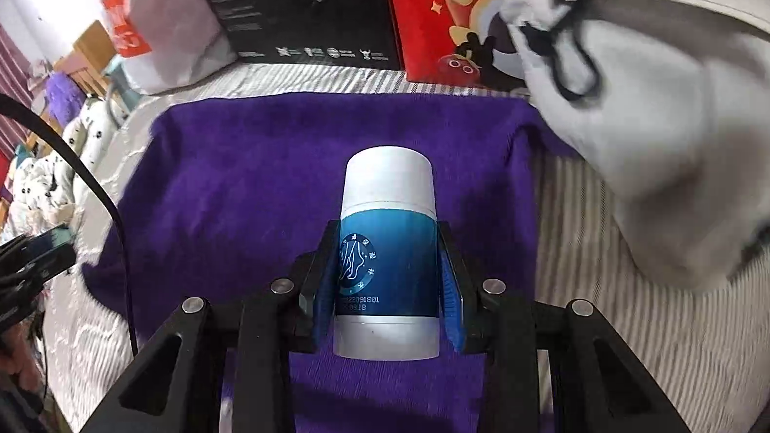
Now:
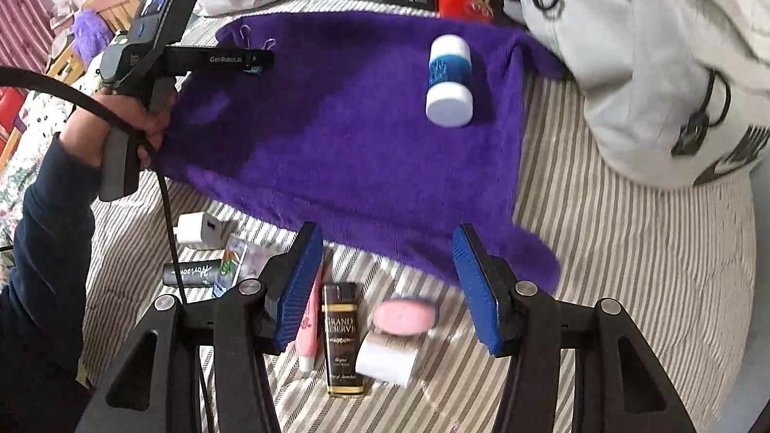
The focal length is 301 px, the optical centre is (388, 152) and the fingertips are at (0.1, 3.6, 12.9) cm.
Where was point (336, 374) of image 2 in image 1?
out of view
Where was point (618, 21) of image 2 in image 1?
[683, 100]
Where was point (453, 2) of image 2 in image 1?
[422, 59]
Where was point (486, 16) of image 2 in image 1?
[470, 74]
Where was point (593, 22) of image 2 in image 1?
[650, 108]
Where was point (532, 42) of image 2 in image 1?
[542, 125]
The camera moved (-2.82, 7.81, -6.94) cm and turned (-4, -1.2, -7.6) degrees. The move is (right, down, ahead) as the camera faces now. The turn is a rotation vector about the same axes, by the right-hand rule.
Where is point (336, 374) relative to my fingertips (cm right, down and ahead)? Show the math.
In image 1: out of view, so can't triangulate
Depth ≈ 14.6 cm
Right of the camera ≈ -3.2 cm
Down from the camera ≈ 13.6 cm
From the fingertips = (right, down, depth) − fingertips = (-3.2, 13.6, 14.6) − (0.1, 3.6, 12.9) = (-3.3, 10.0, 1.7) cm
Would closing now pinch that exact spot? no
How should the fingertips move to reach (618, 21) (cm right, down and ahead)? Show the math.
In image 1: (683, 100)
Lens distortion: too large to triangulate
Depth ≈ 14.2 cm
Right of the camera ≈ 15.3 cm
Down from the camera ≈ -8.7 cm
From the fingertips = (right, down, depth) − fingertips = (15.3, -8.7, 14.2) − (0.1, 3.6, 12.9) = (15.2, -12.3, 1.3) cm
Would closing now pinch that exact spot? no
